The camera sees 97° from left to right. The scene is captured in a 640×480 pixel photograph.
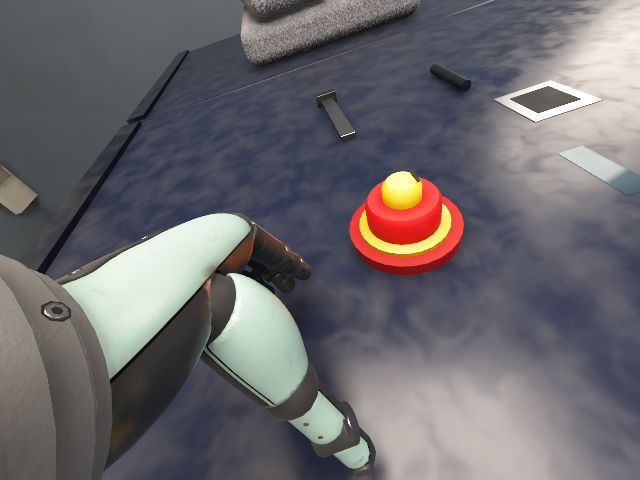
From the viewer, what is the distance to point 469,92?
42.0cm

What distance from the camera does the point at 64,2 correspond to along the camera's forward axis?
4.297 feet

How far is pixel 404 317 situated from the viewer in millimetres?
214

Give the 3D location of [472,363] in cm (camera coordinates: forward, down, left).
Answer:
(18.2, 7.9, -9.8)

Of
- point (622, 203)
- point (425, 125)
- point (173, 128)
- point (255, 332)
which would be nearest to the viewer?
point (255, 332)

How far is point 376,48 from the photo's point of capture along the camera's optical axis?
672 mm

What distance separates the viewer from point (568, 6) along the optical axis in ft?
1.810

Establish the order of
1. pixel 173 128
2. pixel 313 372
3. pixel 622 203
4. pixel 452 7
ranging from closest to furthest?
pixel 313 372
pixel 622 203
pixel 173 128
pixel 452 7

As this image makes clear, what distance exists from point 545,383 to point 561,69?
1.475 ft

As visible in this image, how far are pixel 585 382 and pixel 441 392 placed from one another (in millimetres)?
78

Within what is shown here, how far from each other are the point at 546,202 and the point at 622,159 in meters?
0.091

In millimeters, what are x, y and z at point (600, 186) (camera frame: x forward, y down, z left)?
(250, -47, -246)

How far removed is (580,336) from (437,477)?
0.123m

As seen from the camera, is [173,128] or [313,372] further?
[173,128]

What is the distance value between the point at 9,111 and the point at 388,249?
90.58 inches

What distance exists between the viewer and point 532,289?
0.670 feet

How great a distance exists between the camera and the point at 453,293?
21.7cm

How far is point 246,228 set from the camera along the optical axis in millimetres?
124

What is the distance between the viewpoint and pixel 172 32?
1453 millimetres

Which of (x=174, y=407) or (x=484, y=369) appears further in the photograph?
(x=174, y=407)

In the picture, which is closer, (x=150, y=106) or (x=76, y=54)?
(x=150, y=106)

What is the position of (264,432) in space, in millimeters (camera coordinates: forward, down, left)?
(185, 125, 36)

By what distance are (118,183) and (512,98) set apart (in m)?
0.638
